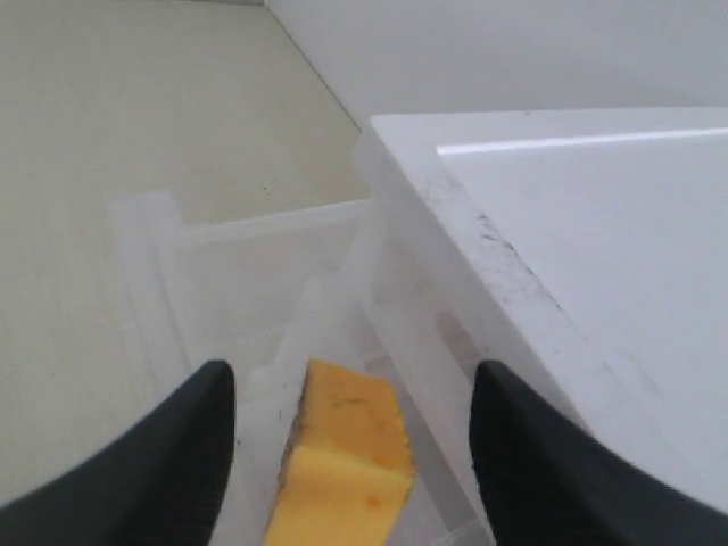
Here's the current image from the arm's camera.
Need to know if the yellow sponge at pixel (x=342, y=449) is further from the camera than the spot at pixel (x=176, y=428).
Yes.
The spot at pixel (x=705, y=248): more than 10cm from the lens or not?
Yes.
